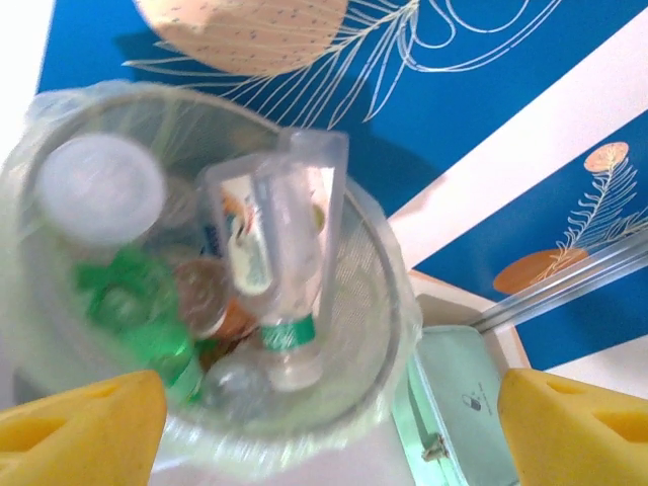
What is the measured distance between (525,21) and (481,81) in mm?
62

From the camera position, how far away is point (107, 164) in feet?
0.655

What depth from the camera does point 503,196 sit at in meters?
0.541

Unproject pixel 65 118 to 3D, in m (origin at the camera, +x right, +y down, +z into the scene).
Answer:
(-0.143, -0.068, 0.218)

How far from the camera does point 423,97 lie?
40.8cm

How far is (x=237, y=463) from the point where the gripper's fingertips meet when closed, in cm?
13.5

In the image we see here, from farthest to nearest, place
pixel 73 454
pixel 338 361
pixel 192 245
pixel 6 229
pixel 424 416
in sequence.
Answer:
pixel 424 416 → pixel 192 245 → pixel 338 361 → pixel 6 229 → pixel 73 454

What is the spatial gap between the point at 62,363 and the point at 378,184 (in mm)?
394

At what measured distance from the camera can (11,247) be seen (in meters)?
0.178

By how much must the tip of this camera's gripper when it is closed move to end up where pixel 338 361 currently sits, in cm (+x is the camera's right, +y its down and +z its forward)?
(0.9, 5.8, 21.5)

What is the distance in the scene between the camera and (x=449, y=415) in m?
0.586

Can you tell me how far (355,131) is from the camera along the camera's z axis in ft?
1.423

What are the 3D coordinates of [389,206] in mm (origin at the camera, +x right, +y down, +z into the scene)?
(87, -49, 536)

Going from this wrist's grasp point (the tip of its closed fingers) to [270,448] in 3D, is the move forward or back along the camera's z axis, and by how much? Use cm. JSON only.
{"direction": "forward", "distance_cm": 10.6}

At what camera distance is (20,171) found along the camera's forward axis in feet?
0.628

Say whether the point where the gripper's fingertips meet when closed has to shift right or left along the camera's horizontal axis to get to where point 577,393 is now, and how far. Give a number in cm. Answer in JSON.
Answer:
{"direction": "right", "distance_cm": 4.7}

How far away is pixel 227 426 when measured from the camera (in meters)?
0.196

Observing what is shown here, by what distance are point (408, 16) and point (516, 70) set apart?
0.131 meters

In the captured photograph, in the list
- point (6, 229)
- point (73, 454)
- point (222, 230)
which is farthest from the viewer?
point (222, 230)

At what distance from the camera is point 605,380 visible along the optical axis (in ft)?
2.106

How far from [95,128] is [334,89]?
23.0 cm

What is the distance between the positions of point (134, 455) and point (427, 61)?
0.391 m

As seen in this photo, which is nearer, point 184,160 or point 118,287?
point 118,287

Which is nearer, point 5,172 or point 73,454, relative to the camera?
point 73,454

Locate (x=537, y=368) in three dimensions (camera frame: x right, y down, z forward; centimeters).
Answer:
(39.5, 23.3, 73.3)

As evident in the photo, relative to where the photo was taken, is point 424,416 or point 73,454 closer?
point 73,454

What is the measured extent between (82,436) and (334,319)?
29.8 centimetres
